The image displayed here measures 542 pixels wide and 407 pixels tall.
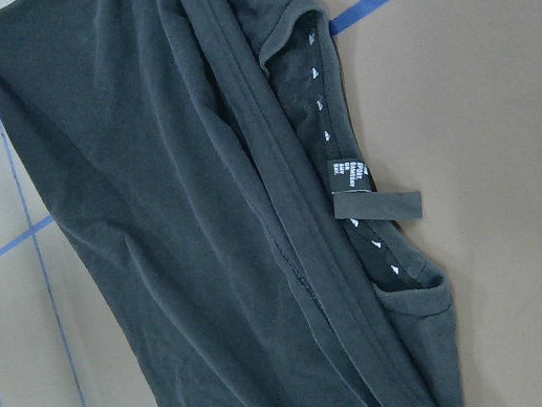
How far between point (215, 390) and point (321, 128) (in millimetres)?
262

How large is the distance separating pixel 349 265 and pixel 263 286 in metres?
0.084

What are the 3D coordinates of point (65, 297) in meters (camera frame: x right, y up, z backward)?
(-0.273, -0.125, -0.647)

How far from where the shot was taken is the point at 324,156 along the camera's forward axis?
310mm

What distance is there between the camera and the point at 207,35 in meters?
0.362

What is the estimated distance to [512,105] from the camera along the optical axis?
23.9cm

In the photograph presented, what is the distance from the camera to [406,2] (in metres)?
0.267

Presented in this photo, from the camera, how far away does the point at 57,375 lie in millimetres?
714

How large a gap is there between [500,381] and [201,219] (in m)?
0.250

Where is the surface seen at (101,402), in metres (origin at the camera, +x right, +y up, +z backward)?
(-0.219, -0.257, -0.625)

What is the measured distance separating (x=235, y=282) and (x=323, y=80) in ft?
0.579

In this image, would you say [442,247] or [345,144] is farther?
[345,144]

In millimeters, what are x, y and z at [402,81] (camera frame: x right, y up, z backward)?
(75, 70, -276)

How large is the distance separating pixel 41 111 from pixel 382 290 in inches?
15.92

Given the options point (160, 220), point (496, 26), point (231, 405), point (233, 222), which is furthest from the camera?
point (160, 220)

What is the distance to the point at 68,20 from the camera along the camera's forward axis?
1.574 ft

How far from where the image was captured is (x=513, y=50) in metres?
0.235

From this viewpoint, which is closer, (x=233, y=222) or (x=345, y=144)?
(x=345, y=144)

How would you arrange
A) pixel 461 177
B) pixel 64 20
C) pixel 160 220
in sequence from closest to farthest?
1. pixel 461 177
2. pixel 160 220
3. pixel 64 20

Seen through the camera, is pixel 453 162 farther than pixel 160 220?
No

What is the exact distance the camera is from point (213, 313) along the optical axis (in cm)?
41.9

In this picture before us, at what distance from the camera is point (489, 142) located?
0.815 feet

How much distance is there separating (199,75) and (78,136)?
19.2 centimetres
